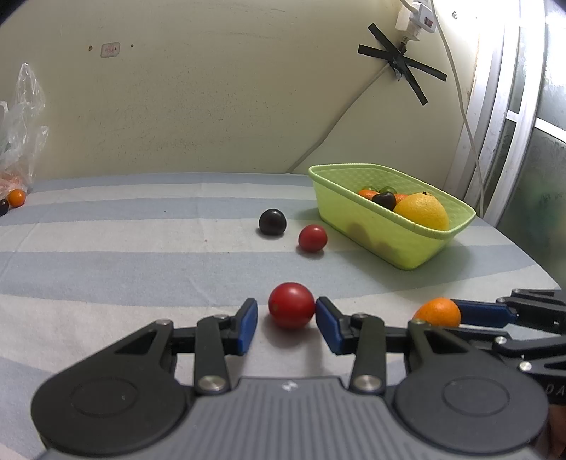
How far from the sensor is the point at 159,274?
0.187 metres

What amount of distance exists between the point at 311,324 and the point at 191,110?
0.377 metres

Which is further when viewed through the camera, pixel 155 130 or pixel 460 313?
pixel 155 130

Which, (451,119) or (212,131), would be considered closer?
(212,131)

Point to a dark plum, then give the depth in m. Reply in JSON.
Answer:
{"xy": [272, 222], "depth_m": 0.251}

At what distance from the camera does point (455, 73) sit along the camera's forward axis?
0.304 m

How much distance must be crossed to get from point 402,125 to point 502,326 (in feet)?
1.532

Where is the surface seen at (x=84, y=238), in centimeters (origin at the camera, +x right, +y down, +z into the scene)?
(-20.5, -0.5, 20.6)

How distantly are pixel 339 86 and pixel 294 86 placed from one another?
0.085m

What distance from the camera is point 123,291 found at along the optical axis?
165 mm

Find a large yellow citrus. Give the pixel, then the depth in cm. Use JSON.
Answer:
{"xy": [422, 211], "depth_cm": 23.8}

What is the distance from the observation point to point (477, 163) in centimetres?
38.9

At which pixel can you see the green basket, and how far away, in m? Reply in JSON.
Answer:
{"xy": [396, 244], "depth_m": 0.225}

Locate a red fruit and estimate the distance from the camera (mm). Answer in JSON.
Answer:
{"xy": [290, 310], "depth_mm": 143}

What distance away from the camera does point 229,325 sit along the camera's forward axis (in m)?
0.104

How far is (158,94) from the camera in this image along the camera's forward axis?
0.335 meters

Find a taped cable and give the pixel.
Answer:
[399,64]

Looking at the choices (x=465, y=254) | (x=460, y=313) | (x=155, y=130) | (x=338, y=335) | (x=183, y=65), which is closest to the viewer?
(x=338, y=335)

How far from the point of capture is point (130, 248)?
20.7cm

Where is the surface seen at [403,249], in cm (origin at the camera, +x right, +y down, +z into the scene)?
(10.3, 0.6, 22.3)

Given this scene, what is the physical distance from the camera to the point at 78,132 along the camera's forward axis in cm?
31.5

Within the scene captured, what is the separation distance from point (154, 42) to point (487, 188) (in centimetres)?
76.8
